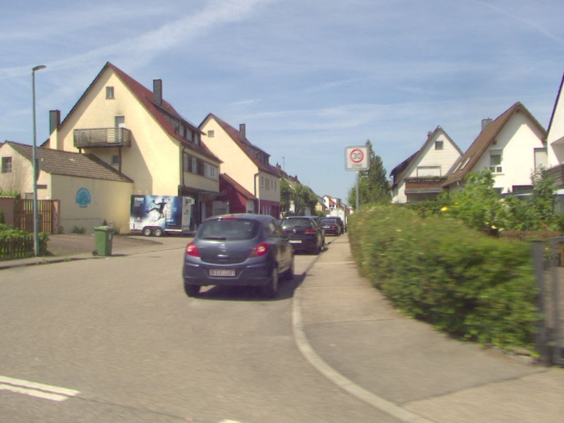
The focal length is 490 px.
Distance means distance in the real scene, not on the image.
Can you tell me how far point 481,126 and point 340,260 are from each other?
3546 centimetres

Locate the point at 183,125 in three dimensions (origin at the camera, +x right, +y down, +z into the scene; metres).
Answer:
(-7.99, -6.70, 38.79)

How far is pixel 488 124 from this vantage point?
44.4 metres

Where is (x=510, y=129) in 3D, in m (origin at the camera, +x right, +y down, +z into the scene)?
(16.36, -5.69, 35.46)

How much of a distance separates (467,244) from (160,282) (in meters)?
7.37

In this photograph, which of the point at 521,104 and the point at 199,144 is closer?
the point at 521,104

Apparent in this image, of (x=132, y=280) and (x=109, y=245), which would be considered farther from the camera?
(x=109, y=245)

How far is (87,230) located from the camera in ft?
97.4

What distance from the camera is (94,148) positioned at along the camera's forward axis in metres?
35.1

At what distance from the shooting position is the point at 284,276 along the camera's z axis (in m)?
11.1

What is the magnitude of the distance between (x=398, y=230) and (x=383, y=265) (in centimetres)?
74

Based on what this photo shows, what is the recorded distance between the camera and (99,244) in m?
18.2

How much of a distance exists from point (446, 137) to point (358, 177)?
8998mm

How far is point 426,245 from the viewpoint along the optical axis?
5403mm

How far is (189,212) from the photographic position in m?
33.2

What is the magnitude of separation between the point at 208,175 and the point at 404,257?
37853 mm

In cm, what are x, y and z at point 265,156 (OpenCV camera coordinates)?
(-201, -625, 5703)

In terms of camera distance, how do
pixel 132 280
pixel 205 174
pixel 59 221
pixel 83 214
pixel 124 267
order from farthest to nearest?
pixel 205 174 → pixel 83 214 → pixel 59 221 → pixel 124 267 → pixel 132 280

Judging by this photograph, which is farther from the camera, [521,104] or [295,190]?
[295,190]

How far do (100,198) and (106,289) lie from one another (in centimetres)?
2308

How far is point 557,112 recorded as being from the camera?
89.3ft

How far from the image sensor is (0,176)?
28.1 m

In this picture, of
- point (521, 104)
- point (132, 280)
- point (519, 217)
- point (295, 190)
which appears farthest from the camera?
point (295, 190)
